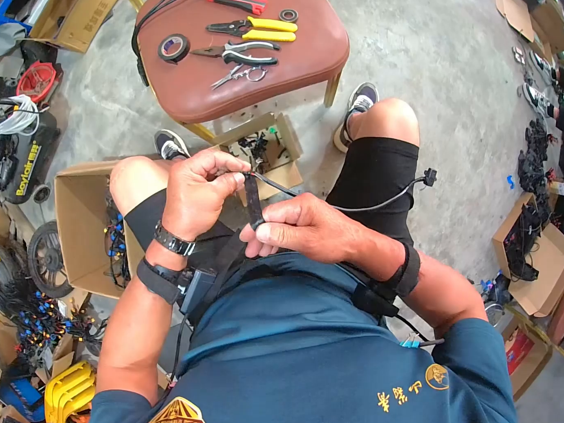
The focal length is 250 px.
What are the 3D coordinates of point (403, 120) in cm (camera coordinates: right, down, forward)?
(19.7, -14.3, 35.0)

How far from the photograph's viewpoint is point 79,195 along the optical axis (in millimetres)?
691

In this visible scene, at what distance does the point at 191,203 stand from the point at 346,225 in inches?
6.82

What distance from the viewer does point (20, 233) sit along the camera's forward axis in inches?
32.69

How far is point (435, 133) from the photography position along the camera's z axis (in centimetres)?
82.8

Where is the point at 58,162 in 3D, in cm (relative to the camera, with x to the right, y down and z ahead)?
(-111.5, -26.7, 87.6)

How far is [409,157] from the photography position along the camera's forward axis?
0.381m

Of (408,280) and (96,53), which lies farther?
(96,53)

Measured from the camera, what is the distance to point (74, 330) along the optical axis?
83.2 centimetres

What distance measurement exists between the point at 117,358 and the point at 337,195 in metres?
0.451

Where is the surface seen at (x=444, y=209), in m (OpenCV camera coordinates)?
(0.668, -0.013, 0.865)

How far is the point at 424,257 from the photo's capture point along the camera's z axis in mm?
285

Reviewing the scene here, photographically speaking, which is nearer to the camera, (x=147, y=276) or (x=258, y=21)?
(x=147, y=276)

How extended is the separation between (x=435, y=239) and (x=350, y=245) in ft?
2.756

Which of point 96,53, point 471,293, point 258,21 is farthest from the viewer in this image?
point 96,53

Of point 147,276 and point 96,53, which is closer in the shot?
point 147,276

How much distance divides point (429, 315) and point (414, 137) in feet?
0.881

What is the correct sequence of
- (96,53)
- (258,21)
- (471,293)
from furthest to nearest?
(96,53) → (258,21) → (471,293)

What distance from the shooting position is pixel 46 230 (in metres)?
0.820

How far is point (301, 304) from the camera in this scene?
28.1 cm

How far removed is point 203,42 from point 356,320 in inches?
19.81

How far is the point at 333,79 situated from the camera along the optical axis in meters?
0.622

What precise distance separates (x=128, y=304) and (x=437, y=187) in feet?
3.408
